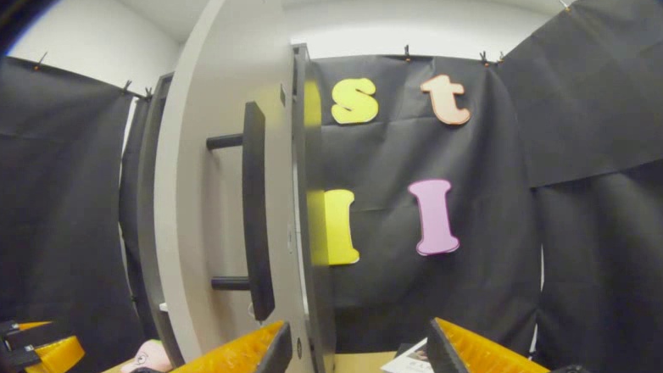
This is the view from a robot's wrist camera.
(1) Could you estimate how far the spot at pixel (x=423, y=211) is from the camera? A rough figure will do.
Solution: 0.82 meters.
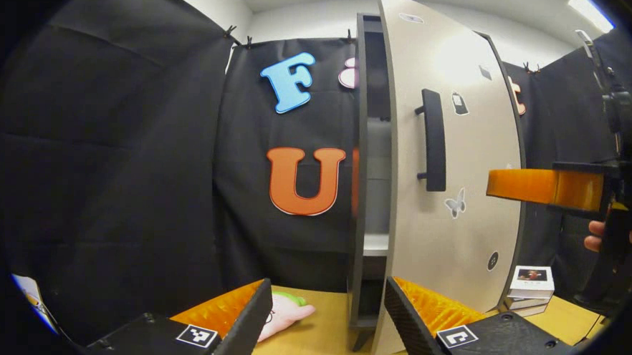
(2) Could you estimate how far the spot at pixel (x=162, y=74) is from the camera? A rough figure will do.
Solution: 0.68 meters.
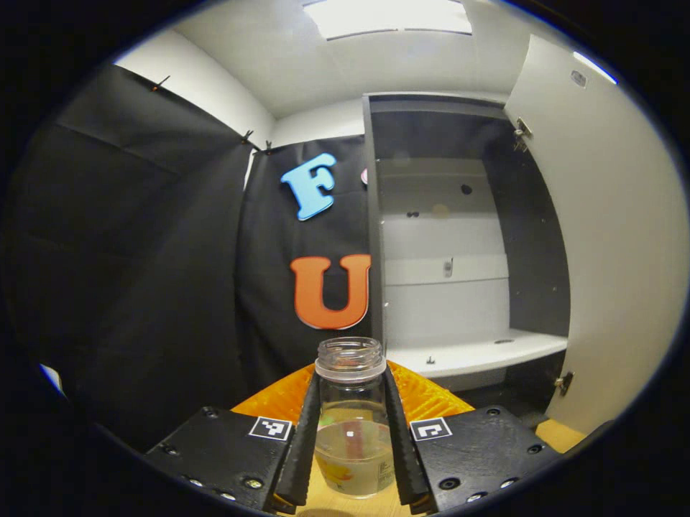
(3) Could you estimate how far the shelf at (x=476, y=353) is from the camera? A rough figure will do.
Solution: 0.35 meters.
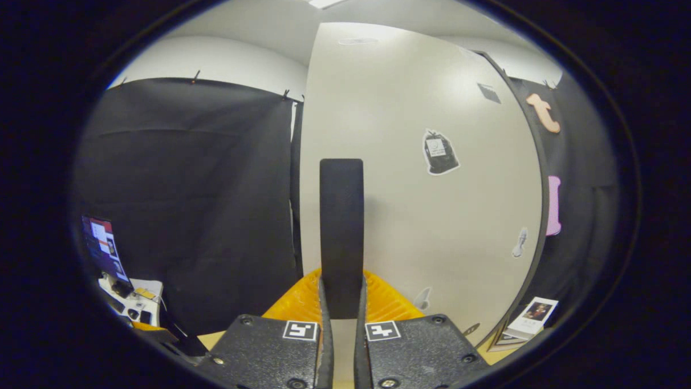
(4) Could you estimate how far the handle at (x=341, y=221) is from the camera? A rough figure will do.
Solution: 0.12 meters.
